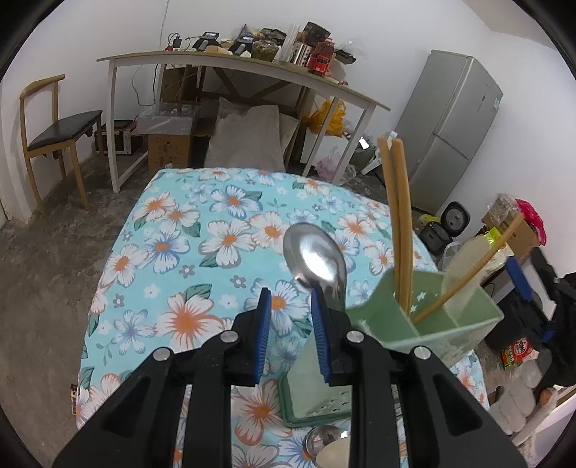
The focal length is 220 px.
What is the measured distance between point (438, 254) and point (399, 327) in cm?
171.0

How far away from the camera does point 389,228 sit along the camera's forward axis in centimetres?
39.7

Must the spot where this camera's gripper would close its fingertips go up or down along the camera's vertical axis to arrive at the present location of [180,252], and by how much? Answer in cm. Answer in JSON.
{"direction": "up", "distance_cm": 2.4}

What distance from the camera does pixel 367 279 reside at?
303mm

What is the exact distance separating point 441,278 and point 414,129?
2.065 metres

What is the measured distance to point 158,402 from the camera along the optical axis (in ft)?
0.139

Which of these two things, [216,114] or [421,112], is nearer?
[216,114]

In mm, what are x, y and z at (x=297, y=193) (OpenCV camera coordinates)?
(15, -83, 366)

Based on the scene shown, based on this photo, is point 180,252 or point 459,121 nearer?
point 180,252

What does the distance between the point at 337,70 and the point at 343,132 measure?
0.629 meters

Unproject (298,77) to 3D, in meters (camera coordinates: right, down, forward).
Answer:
(0.037, -0.577, 0.621)

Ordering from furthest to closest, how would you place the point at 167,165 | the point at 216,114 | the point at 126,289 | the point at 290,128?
the point at 290,128
the point at 216,114
the point at 167,165
the point at 126,289

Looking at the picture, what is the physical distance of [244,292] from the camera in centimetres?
22.4

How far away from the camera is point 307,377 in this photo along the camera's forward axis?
135 mm

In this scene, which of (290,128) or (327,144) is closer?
(290,128)

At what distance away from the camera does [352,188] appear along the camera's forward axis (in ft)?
5.654

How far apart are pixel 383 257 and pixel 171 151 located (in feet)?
3.470

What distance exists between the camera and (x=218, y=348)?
0.226 feet

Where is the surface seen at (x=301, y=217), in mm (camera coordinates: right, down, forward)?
(21, -38, 334)

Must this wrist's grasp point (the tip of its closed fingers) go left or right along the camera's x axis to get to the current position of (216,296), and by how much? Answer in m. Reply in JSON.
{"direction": "left", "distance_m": 0.072}

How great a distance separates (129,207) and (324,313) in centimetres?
114.6

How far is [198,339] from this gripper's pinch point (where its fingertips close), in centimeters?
10.5

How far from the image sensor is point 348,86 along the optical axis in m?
1.632

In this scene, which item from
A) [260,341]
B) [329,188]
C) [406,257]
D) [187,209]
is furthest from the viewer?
[329,188]

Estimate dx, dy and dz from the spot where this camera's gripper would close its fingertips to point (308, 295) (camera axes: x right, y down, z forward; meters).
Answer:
(0.024, 0.027, 0.124)

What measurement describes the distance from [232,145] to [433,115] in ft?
5.429

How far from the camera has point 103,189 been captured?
89.4 cm
